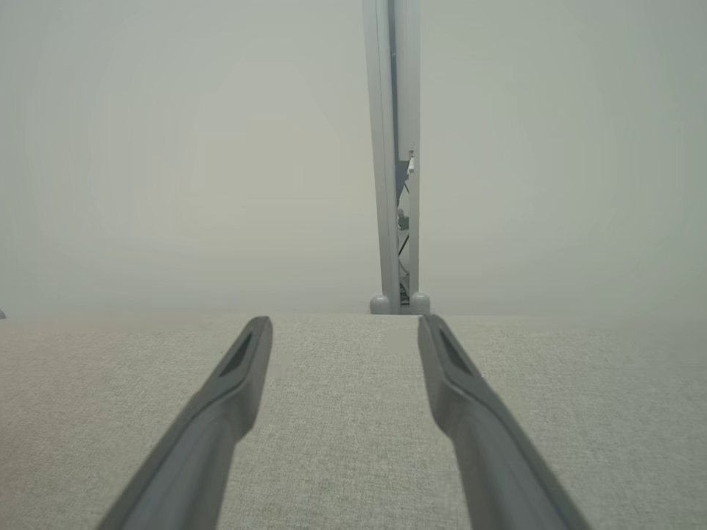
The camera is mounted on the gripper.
> Range to the spot at column 336, row 113?
[1] 36.9 cm
[2] 22.9 cm
[3] 59.5 cm
3
> Please identify which of the spot at column 385, row 464 and the spot at column 360, row 360 is nearest the camera.
[1] the spot at column 360, row 360
[2] the spot at column 385, row 464
2
> Need the closer of the spot at column 690, row 332 and the spot at column 673, row 207 to the camera.
[1] the spot at column 690, row 332
[2] the spot at column 673, row 207
1
